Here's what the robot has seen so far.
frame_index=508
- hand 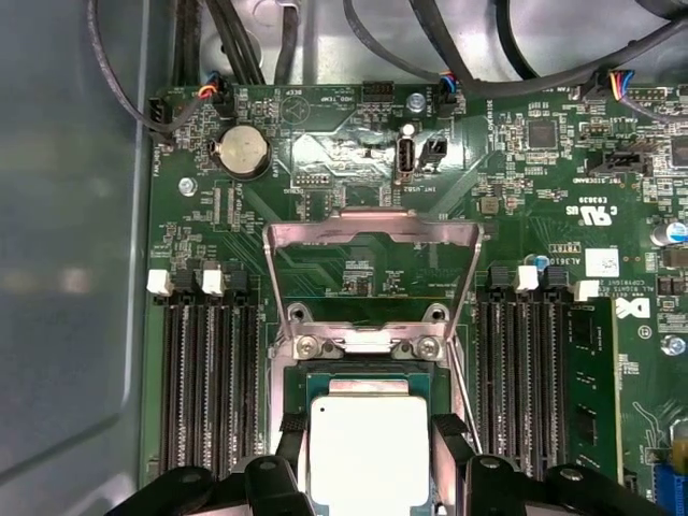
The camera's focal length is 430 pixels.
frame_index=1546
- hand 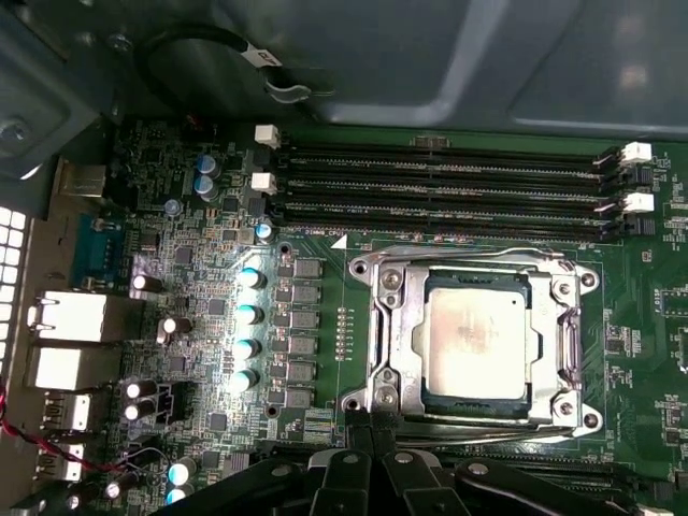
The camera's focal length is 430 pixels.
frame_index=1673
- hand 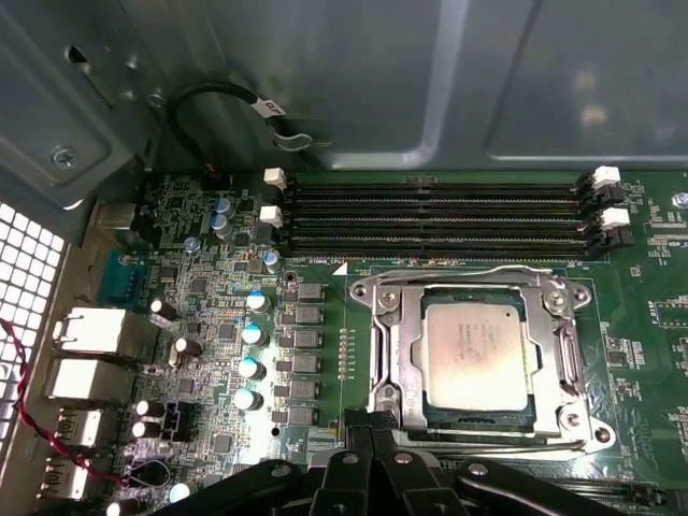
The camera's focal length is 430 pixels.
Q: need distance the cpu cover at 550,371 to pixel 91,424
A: 18.0 cm
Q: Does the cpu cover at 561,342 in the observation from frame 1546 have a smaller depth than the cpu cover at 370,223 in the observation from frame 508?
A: no
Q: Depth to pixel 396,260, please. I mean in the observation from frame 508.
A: 17.2 cm
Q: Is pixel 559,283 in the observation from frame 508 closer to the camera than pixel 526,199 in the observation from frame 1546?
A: yes
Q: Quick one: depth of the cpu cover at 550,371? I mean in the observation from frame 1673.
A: 16.4 cm
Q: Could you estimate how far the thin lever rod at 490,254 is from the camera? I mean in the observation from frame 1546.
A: 17.4 cm
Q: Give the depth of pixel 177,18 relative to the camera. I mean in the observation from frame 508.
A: 19.6 cm
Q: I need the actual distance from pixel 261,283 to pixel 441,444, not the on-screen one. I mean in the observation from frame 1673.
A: 10.2 cm
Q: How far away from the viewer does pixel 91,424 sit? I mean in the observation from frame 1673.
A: 16.3 cm
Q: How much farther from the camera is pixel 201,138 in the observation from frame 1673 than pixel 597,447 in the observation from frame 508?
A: 5.2 cm
